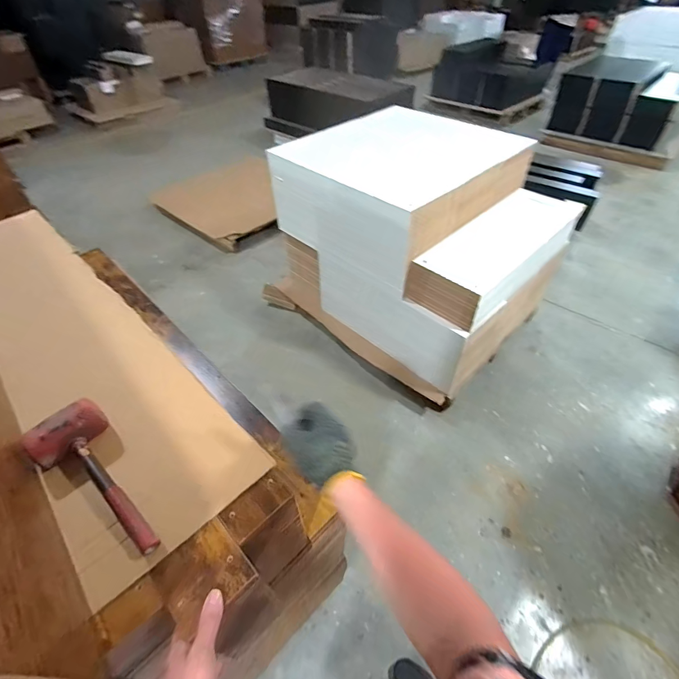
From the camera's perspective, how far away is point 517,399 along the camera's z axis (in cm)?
179.3

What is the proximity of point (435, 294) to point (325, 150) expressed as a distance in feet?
2.68

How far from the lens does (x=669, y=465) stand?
1.53 metres

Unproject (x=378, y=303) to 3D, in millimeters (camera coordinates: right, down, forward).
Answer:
(187, -171, 1819)

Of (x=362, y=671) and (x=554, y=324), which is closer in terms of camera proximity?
(x=362, y=671)

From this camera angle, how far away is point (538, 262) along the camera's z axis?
63.48 inches

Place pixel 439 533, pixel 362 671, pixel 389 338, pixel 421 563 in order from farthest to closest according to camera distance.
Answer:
pixel 389 338 → pixel 439 533 → pixel 362 671 → pixel 421 563

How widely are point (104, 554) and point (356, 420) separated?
1514 millimetres

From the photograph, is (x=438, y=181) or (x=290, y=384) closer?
(x=438, y=181)

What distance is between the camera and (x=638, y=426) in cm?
164.1

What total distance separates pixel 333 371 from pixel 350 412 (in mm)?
245

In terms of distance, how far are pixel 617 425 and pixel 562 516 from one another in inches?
21.55

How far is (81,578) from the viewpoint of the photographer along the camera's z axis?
0.49 metres

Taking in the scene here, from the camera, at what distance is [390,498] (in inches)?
59.47

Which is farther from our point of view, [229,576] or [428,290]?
[428,290]

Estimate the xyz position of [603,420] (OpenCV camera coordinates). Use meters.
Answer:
(1.168, 0.357, 1.679)

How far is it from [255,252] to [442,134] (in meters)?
1.26

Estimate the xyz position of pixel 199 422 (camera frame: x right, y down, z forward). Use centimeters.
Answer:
(-25.0, 14.8, 67.6)

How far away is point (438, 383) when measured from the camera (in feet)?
5.40

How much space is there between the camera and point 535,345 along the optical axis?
2.00m

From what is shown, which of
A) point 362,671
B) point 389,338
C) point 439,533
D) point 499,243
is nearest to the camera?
point 362,671

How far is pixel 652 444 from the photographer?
158.7cm

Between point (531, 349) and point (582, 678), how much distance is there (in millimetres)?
1325
